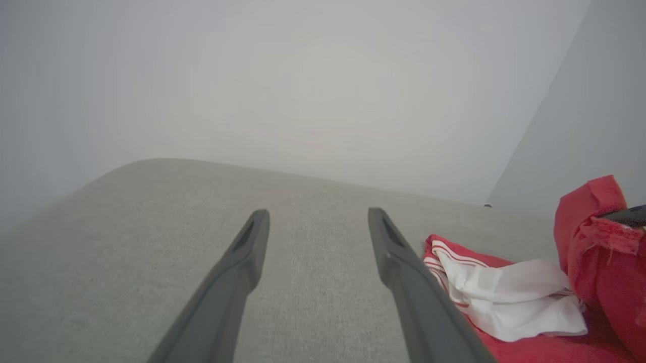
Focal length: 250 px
The depth of pixel (200, 302) is 61 mm.
The garment at (509, 292) and pixel (364, 45) are 542 mm apart.
In camera coordinates, the garment at (509, 292) has a depth of 248 mm.
